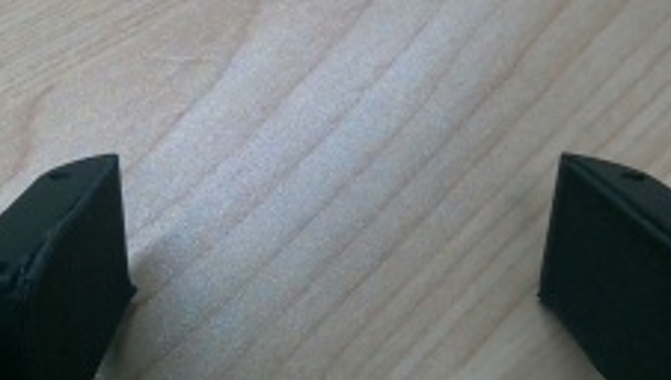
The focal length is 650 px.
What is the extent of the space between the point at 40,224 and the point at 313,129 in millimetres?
59

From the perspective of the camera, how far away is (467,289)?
0.348 ft

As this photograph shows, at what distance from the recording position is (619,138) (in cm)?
12.2

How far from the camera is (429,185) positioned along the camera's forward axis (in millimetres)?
114

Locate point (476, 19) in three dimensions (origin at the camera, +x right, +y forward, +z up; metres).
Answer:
(0.028, 0.133, 0.035)

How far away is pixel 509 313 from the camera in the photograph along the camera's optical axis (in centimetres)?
10.5

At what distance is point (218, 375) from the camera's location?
9.7 centimetres

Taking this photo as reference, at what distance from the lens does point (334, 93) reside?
12.2 cm

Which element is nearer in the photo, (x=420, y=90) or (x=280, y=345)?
(x=280, y=345)

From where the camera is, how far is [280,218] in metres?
0.110

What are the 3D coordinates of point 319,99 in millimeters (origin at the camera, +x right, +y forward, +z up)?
(-3, 121, 17)

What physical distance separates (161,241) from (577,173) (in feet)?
0.212

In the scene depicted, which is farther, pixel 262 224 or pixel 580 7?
pixel 580 7

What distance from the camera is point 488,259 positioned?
4.28 inches

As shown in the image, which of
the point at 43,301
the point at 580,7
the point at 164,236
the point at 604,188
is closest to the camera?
the point at 43,301

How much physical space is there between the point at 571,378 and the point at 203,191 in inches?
2.60

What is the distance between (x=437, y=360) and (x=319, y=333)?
0.061ft

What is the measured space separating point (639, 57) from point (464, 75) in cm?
3.5

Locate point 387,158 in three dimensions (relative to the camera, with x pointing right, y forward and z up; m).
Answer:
(0.009, 0.116, 0.006)

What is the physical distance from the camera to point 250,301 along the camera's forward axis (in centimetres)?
10.3

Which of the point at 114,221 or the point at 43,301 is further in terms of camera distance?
the point at 114,221

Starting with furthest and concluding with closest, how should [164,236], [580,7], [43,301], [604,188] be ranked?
1. [580,7]
2. [164,236]
3. [604,188]
4. [43,301]

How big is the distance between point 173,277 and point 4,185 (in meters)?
0.036
